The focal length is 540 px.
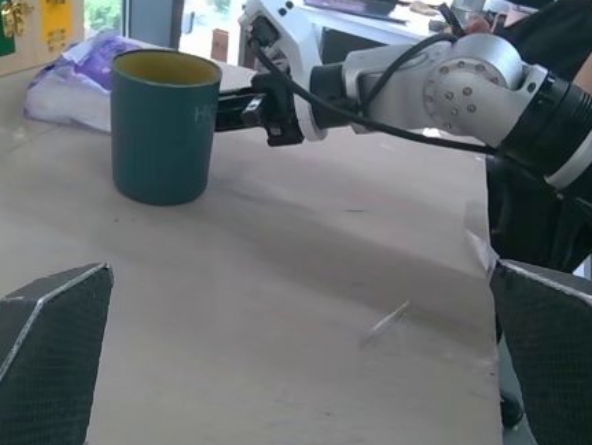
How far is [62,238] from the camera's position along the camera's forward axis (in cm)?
33.7

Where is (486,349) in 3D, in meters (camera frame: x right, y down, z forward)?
(0.111, 0.075, 0.321)

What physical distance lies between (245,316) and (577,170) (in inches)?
8.37

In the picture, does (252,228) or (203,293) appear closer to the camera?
(203,293)

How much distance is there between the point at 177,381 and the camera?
0.26 metres

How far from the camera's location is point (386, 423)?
0.26 m

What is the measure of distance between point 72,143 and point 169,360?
27.1 centimetres

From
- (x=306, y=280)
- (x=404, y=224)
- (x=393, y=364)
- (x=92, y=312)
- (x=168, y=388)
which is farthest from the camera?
(x=404, y=224)

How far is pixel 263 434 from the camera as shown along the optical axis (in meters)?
0.24

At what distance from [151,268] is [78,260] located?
0.147 feet

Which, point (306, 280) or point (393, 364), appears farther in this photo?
point (306, 280)

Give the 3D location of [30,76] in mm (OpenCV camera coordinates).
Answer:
(-279, -155, 555)

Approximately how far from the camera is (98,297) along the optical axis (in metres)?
0.09

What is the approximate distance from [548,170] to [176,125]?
233 mm

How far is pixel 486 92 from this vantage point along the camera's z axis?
1.075ft

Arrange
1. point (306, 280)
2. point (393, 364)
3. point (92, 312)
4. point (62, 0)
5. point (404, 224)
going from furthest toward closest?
point (62, 0) → point (404, 224) → point (306, 280) → point (393, 364) → point (92, 312)

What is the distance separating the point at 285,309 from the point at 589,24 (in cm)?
92.7

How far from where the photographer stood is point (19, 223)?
0.34m

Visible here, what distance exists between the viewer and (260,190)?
0.44 m

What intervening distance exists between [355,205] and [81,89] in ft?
0.81

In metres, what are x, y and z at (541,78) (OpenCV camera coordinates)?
(0.141, -0.083, 0.326)

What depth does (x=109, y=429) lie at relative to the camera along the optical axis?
22.5 cm

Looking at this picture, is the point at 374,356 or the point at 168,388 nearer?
the point at 168,388
